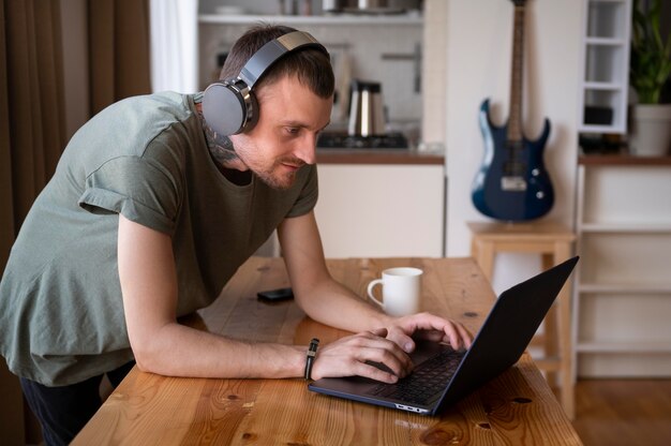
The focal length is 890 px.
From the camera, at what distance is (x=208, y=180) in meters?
1.62

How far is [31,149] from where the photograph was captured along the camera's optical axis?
7.86ft

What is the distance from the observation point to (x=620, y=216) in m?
3.82

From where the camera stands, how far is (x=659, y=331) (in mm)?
3893

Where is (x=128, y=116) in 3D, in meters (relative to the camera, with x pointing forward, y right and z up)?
(1.52, -0.35, 0.18)

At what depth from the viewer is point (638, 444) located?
3.16 meters

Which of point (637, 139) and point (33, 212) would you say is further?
point (637, 139)

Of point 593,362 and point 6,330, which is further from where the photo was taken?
point 593,362

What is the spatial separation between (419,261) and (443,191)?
1637 millimetres

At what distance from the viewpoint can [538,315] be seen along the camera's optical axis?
1.43 m

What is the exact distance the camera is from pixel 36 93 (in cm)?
245

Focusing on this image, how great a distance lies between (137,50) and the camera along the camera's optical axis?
3.10 metres

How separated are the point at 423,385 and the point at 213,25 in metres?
4.90

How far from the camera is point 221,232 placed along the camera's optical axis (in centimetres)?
170

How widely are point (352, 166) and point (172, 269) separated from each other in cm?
242

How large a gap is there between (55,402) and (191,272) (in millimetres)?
427

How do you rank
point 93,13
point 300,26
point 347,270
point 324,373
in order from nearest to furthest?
point 324,373
point 347,270
point 93,13
point 300,26

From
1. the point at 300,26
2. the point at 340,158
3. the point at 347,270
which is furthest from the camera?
the point at 300,26

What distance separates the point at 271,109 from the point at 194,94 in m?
0.29

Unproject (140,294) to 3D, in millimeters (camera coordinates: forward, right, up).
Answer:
(1403, -305, -112)

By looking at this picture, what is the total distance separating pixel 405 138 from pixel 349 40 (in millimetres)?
2092

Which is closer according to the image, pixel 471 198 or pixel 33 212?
pixel 33 212

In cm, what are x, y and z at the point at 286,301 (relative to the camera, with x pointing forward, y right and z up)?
(189, -10, -17)
